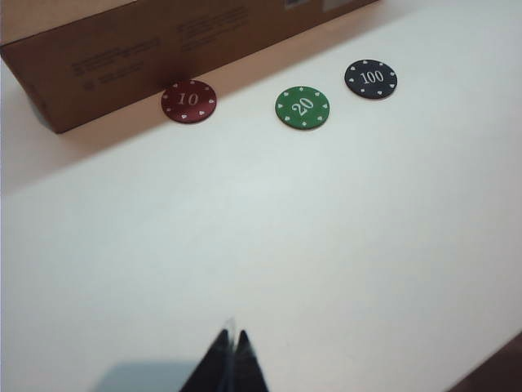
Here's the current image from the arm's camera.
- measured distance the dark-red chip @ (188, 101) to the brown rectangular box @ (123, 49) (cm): 5.2
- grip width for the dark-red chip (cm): 3.8
